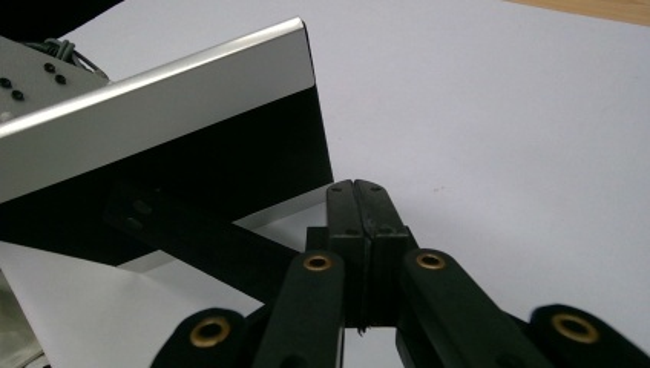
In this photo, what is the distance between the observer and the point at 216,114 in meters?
0.135

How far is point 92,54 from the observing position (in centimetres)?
44.5

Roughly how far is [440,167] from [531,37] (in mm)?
185

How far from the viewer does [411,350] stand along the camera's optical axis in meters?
0.070

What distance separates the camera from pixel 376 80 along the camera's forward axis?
321 millimetres

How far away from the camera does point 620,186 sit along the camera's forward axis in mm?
223

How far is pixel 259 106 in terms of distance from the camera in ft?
0.456

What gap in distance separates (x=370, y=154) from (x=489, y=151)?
0.300ft

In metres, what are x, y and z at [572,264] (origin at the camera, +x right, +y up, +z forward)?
(0.151, -0.049, 0.201)

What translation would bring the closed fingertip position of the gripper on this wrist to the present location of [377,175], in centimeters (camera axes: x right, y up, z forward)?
(3.2, 1.3, 14.6)

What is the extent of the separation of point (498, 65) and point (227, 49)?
0.280 m

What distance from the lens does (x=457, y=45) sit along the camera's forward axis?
1.090ft

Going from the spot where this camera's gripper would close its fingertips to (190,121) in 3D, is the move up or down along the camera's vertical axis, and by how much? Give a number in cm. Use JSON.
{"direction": "up", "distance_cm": 3.1}

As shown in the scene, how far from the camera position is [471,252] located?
0.214 meters

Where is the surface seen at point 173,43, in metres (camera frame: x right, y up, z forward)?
(-0.194, 0.180, 0.427)

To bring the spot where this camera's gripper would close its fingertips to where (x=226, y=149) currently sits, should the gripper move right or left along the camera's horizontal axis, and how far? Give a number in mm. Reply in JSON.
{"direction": "left", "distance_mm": 54}

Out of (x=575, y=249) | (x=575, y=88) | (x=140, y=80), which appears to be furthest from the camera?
(x=575, y=88)

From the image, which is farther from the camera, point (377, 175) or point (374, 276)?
point (377, 175)

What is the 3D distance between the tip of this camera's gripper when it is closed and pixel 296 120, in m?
0.059

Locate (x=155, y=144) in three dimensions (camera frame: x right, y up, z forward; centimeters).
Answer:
(-6.9, 1.6, 13.6)

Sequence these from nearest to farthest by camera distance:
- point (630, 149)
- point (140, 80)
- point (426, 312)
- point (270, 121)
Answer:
1. point (426, 312)
2. point (140, 80)
3. point (270, 121)
4. point (630, 149)

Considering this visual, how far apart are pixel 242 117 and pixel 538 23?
1.117ft

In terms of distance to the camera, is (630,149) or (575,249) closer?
(575,249)

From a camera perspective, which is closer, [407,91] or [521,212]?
[521,212]

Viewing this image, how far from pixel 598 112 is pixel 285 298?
30.8cm

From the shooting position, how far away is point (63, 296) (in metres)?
0.246

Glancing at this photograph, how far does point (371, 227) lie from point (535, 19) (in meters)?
0.371
